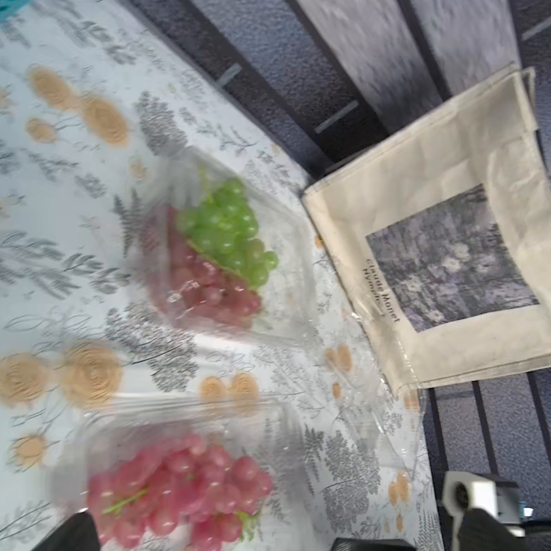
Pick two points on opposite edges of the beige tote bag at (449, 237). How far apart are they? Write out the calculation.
Physical size ≈ 34.7 cm
Endpoints: (408, 127), (500, 375)
Apparent size = √((500 - 408)² + (375 - 127)²) = 265 px
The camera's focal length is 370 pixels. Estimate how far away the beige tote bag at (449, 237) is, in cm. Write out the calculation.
Depth = focal length × physical size / apparent size = 370 × 34.7 / 265 = 48.4 cm
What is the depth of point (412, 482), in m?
0.611
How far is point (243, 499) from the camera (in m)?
0.275
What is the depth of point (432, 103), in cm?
53.9
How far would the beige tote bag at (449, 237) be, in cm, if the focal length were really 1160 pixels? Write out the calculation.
Depth = focal length × physical size / apparent size = 1160 × 34.7 / 265 = 151.9 cm
